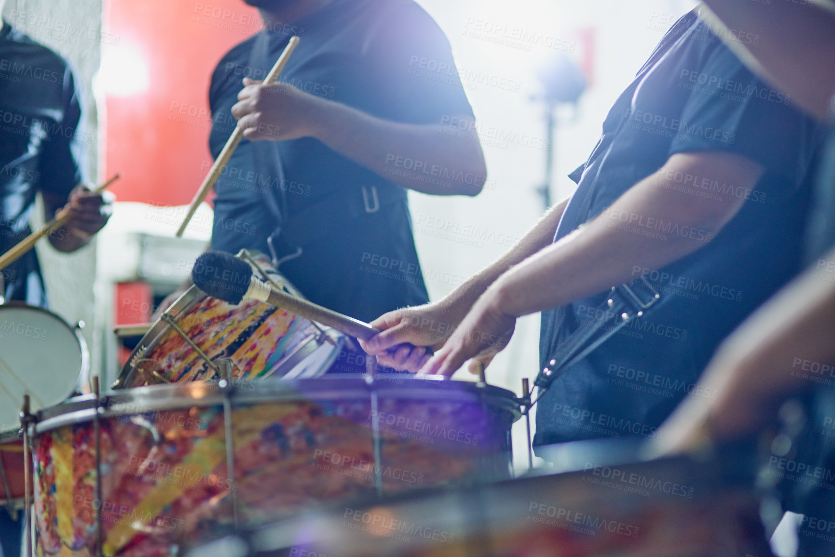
1. So how long's the drum hoop at pixel <270, 394>?
491 mm
2. please estimate depth for the drum hoop at pixel <270, 394>
1157 mm
